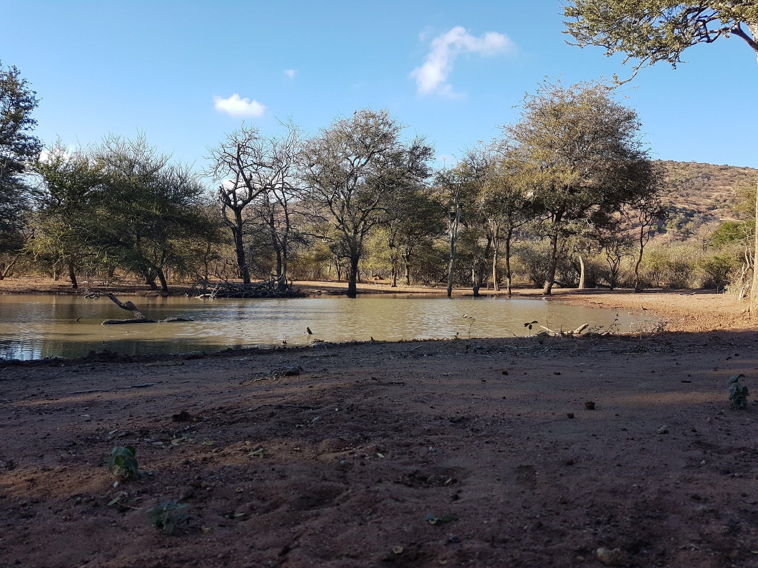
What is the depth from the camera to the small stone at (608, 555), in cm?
207.0
